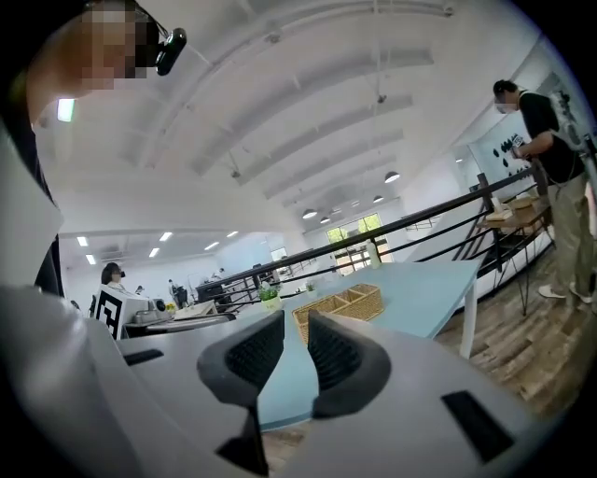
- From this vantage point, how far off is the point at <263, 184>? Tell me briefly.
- Roughly 449 centimetres from the viewpoint.
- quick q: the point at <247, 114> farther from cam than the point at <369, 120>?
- no
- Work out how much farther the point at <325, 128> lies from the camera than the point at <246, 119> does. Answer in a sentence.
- The point at <325, 128> is farther by 91 centimetres.
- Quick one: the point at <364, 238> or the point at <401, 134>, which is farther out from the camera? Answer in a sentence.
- The point at <401, 134> lies farther out.
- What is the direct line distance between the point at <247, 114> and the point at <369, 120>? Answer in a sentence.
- The distance is about 310 centimetres.
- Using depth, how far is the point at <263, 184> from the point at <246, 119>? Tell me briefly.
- About 247 centimetres, straight-line.
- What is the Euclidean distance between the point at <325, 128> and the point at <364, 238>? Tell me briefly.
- Somewhere around 333 centimetres.
